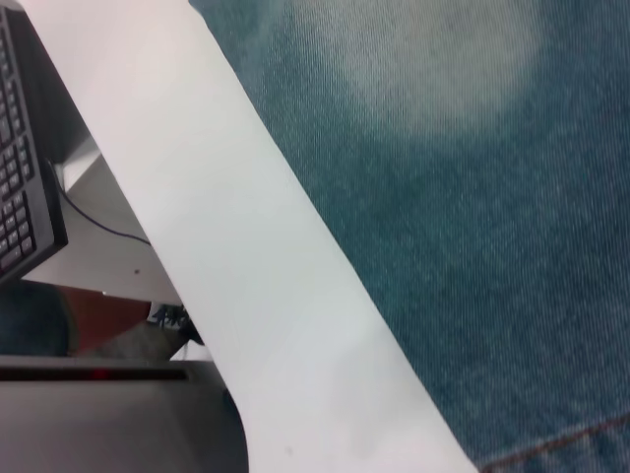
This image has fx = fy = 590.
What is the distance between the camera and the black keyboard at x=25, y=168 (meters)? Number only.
0.605
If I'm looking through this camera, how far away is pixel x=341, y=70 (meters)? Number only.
0.253
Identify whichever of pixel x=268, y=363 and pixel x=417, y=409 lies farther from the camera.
pixel x=268, y=363
